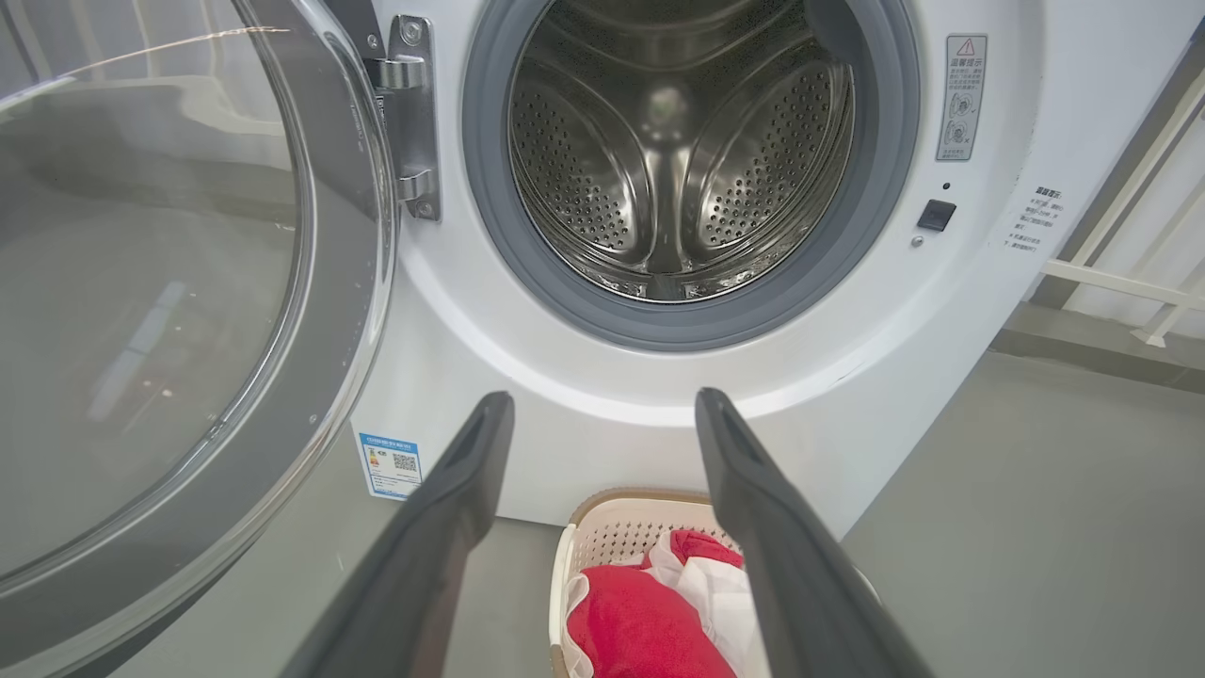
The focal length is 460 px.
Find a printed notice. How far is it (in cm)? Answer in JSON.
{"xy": [964, 45], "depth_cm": 31.3}
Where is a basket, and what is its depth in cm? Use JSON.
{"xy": [617, 525], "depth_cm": 53.2}
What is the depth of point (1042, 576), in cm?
66.2
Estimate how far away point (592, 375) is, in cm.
49.5
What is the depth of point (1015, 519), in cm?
75.6
